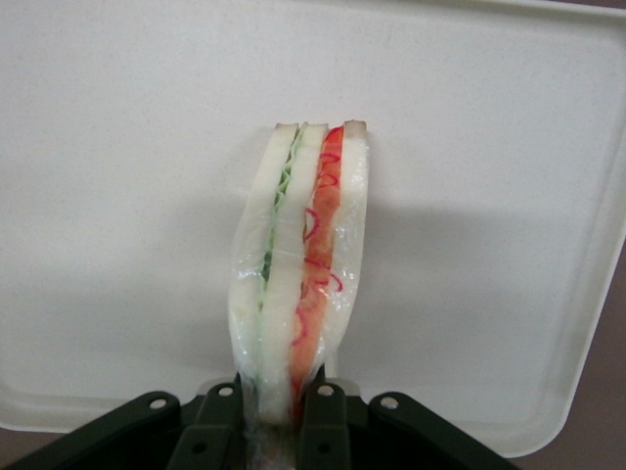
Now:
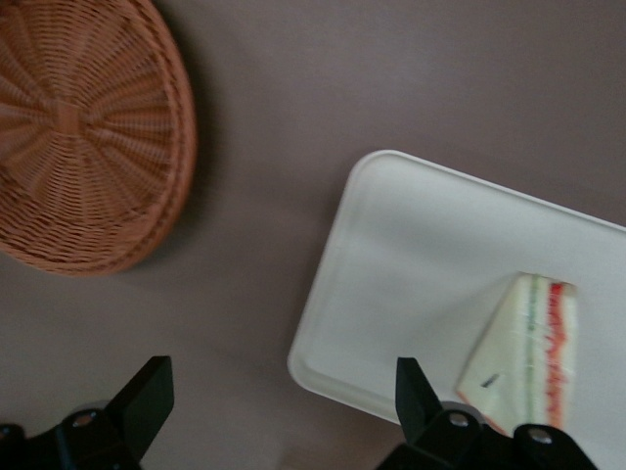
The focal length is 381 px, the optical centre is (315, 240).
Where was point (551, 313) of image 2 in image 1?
[321, 171]
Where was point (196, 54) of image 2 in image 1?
out of view
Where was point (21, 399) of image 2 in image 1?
out of view
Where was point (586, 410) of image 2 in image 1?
[449, 328]
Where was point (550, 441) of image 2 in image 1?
on the gripper
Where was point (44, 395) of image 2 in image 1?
out of view
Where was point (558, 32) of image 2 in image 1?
out of view
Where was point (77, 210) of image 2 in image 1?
out of view
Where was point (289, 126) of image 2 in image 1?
out of view
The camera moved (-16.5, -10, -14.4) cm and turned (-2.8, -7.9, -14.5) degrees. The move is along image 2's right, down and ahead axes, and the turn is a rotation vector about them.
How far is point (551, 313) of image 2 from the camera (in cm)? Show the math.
Match in image 1: (321, 171)
Lens distortion: small
With the camera's turn undone = (321, 171) rotated by (2.8, 7.9, 14.5) degrees = (394, 161)
Parallax in x = 394 − 551 = -157 px
Pixels from centre = 394 − 315 = 79 px
Depth = (focal length × move right − pixels from centre × move ahead) ÷ parallax = (381 × (-16.5) − 79 × (-14.4)) ÷ (-157) = (-6286.5 − (-1137.6)) ÷ (-157) = -5148.9 ÷ (-157) = 32.8 cm
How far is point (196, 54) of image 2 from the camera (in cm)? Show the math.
Match in image 1: out of view, so can't triangulate
Estimated depth ≈ 33.6 cm
